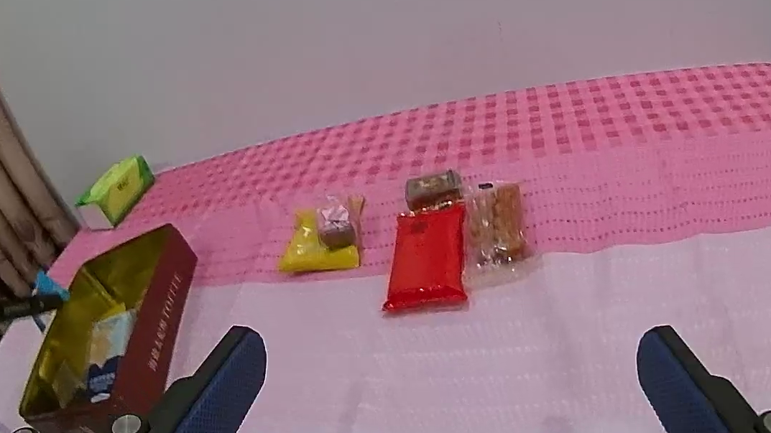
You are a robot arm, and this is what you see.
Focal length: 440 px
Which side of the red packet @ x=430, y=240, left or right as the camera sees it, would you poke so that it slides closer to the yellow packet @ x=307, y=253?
right

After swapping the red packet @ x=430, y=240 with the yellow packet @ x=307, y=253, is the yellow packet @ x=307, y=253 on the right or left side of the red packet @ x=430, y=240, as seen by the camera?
right

